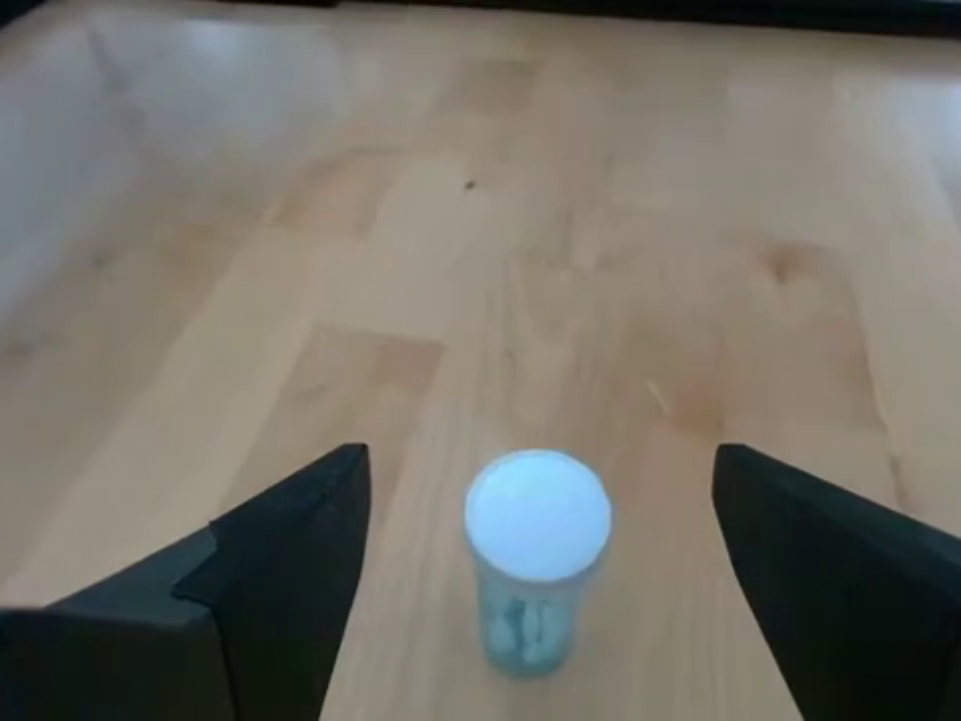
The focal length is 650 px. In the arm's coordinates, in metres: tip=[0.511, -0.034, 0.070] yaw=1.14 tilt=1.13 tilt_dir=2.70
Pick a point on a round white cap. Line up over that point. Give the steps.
Round white cap: at (535, 555)
Spot straight below the gripper: (534, 503)
Gap right in the image: about 0.000 m
Gap up in the image: about -0.009 m
Image right, in the arm's axes = (cos(yaw), sin(yaw)) = (cos(1.14), sin(1.14)) = (0.418, 0.909)
Image up, in the arm's axes = (-sin(yaw), cos(yaw)) = (-0.909, 0.418)
Move = gap right * image right + gap up * image up = 0.000 * (0.418, 0.909) + (-0.009) * (-0.909, 0.418) = (0.008, -0.004) m
Target = tip + move = (0.511, -0.034) + (0.008, -0.004) = (0.519, -0.038) m
Distance to move = sqrt(0.008^2 + (-0.004)^2) = 0.009 m
Lined up already (within 0.02 m)? 0.009 < 0.02, so yes
